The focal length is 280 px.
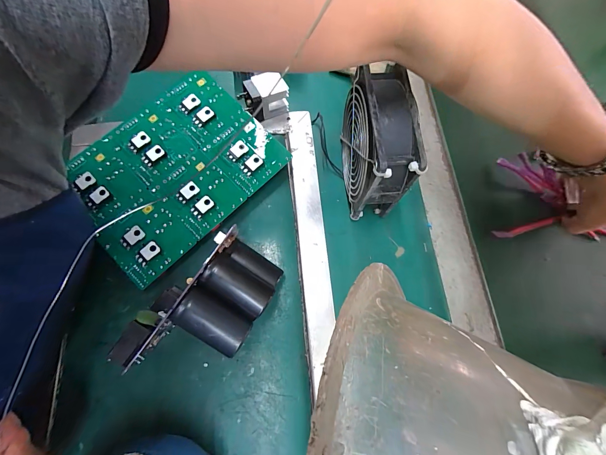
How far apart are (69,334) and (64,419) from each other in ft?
0.247

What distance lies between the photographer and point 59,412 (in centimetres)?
26.5

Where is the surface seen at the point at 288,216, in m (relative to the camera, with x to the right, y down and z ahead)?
(-0.017, -0.013, 0.328)

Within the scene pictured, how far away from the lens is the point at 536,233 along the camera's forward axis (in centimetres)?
36.0

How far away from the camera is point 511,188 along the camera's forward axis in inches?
14.16

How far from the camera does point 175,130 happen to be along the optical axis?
0.328m

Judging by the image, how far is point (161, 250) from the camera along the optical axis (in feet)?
0.966

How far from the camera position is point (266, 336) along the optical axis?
292 mm

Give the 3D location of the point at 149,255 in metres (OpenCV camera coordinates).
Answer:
(-0.159, 0.029, 0.290)

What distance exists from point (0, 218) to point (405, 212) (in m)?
0.344

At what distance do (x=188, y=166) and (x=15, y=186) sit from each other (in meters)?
0.161

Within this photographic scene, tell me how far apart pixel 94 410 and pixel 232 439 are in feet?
0.444

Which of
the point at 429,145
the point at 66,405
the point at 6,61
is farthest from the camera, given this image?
the point at 429,145

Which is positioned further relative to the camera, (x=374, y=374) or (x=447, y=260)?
(x=447, y=260)

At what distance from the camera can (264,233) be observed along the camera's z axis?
321mm

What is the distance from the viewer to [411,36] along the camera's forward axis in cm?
17.3

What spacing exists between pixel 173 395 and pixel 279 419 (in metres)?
0.105

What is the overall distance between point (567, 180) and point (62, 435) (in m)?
0.585

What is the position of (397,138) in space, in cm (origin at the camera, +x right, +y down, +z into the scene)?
(7.6, -7.2, 22.7)

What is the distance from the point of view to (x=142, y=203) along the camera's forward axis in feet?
1.010

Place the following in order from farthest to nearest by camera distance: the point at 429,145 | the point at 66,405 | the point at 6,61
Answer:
the point at 429,145
the point at 66,405
the point at 6,61

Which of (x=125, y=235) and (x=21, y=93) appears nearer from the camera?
(x=21, y=93)

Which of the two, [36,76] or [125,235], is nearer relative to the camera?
[36,76]
